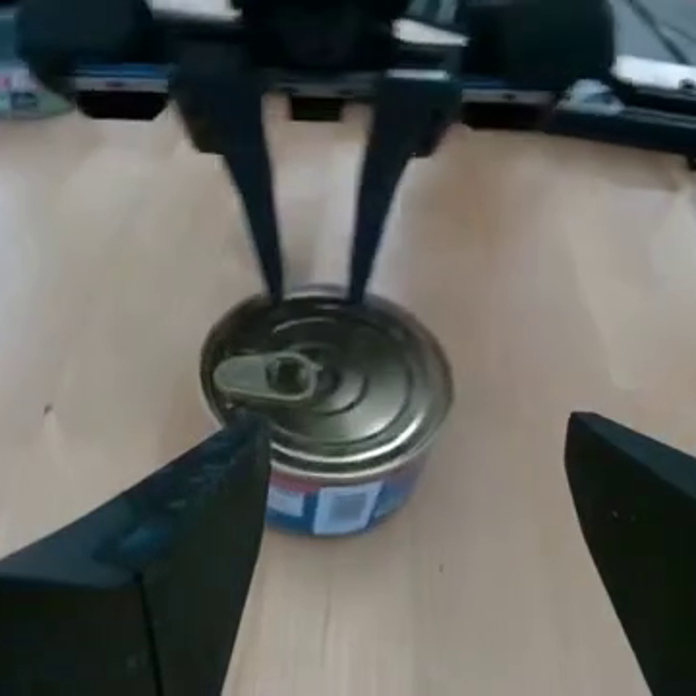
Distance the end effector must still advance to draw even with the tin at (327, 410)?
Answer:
around 3.0in
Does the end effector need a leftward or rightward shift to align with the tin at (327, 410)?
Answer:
left
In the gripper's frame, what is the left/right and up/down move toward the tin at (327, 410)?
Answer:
0.7in left, 1.2in down
